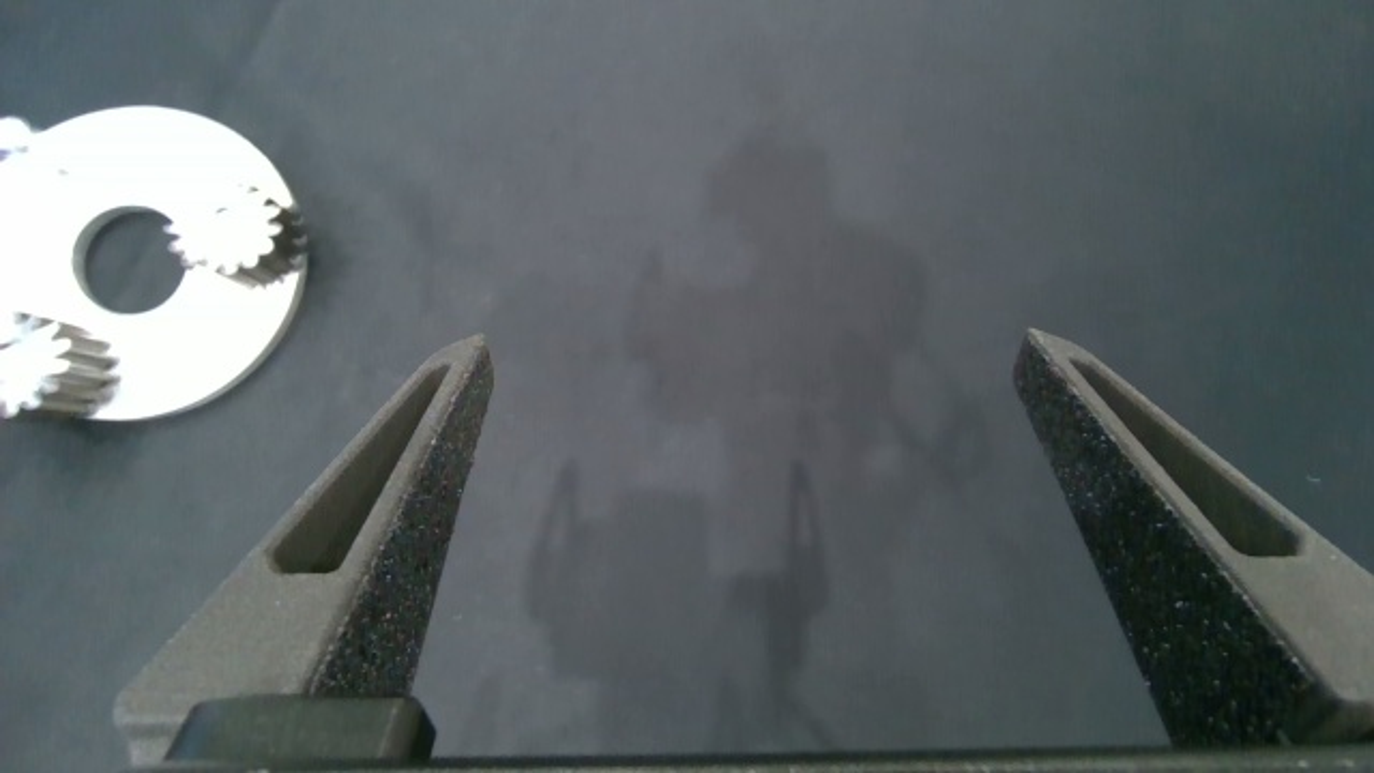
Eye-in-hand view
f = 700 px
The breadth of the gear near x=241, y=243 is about 0.034 meters.
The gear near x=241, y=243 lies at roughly 0.285 meters from the camera.
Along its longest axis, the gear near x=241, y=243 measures 0.048 meters.
